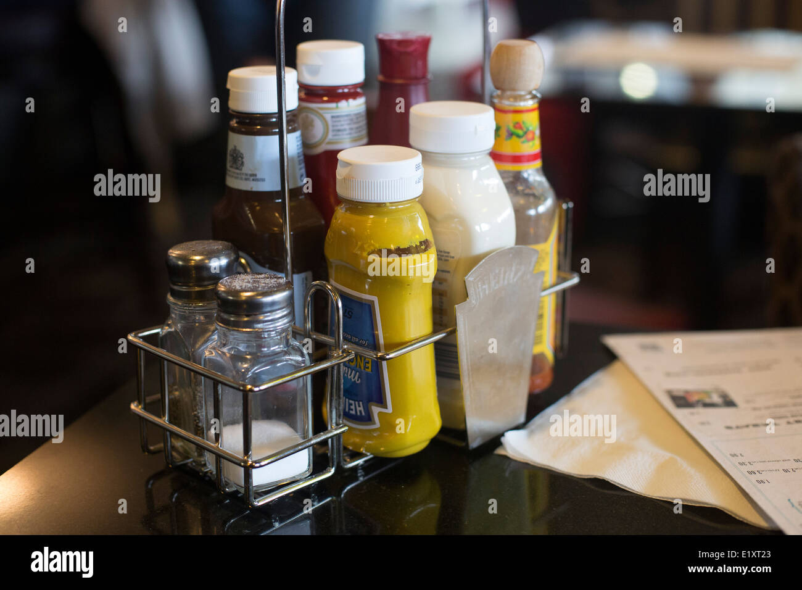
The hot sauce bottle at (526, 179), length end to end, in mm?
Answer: 189 mm.
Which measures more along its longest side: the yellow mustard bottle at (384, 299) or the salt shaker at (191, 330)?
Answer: The yellow mustard bottle.
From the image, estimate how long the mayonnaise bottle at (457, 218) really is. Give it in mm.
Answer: 165 mm.
